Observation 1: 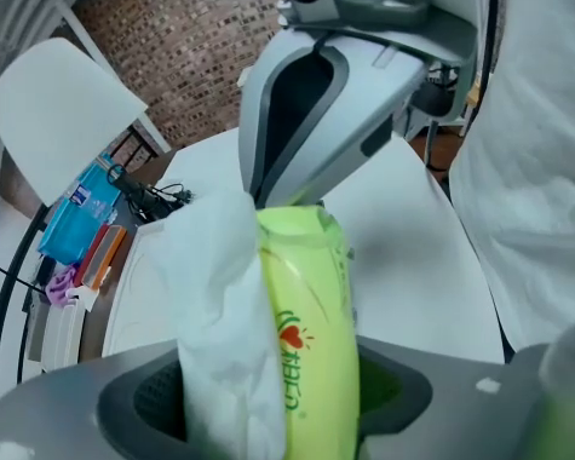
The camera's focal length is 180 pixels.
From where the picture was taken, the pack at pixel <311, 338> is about 0.070 meters away.
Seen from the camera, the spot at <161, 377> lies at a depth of 0.051 meters.
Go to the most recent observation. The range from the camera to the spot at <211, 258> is 0.072 meters.
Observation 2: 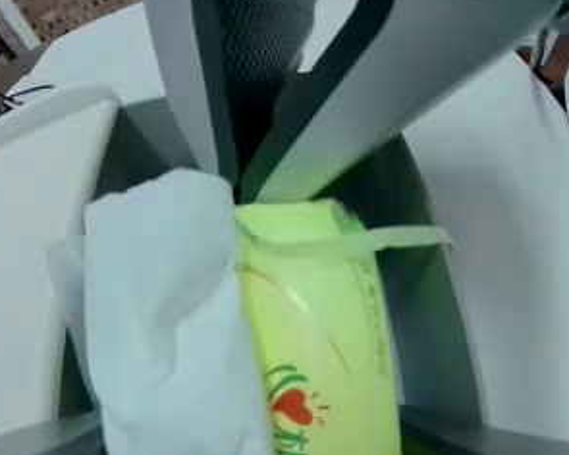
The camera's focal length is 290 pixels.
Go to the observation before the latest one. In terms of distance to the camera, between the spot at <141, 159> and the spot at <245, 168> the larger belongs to the spot at <141, 159>.
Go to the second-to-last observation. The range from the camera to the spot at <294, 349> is 0.068 meters.
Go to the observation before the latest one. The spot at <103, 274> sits 0.316 meters from the camera.
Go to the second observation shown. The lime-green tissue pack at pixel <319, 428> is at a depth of 0.069 meters.
